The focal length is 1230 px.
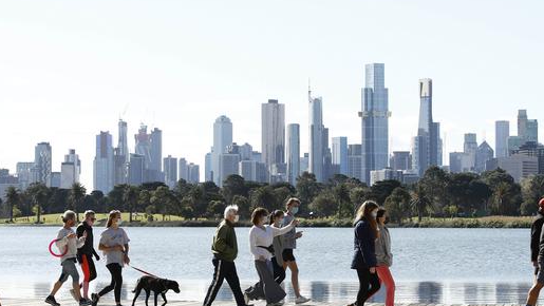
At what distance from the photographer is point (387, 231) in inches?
870

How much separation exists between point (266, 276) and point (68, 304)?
457cm

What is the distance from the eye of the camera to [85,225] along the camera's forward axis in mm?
25146

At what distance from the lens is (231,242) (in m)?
23.2

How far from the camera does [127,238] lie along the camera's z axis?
24.2 meters

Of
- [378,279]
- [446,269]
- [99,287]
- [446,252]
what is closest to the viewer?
[378,279]

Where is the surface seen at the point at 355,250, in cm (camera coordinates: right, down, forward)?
(142, 167, 2096)

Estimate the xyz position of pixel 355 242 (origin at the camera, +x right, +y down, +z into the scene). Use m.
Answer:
(1.42, 1.52, 20.91)

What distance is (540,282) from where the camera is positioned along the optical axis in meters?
21.4

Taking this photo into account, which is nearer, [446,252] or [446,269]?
[446,269]

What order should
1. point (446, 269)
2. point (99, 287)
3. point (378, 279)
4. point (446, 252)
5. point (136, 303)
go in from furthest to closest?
point (446, 252) → point (446, 269) → point (99, 287) → point (136, 303) → point (378, 279)

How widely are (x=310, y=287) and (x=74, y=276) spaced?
41.8ft

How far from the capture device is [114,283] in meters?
24.1

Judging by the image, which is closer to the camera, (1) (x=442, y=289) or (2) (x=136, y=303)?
(2) (x=136, y=303)

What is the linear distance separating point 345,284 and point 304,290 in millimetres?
3973

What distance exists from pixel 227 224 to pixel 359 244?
3276 millimetres

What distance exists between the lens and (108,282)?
3894 cm

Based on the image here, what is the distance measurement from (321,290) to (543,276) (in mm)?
13966

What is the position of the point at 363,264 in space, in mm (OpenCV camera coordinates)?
(1564, 1896, 20912)

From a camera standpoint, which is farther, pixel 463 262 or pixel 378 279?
pixel 463 262

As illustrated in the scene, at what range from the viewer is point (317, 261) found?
6125cm

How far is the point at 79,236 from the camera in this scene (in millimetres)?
25223

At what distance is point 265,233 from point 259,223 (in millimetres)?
259
